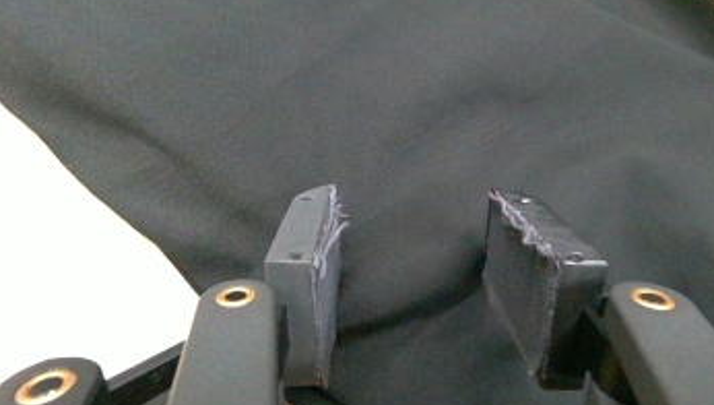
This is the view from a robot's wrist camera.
depth order pixel (469,199) vs pixel (549,133) - farther: pixel (549,133)
distance camera to pixel (36,98): 11 cm
camera distance pixel (644,172) minus pixel (217,151): 4 cm
pixel (190,267) distance from lens: 10 cm
pixel (5,141) depth estimate: 12 cm
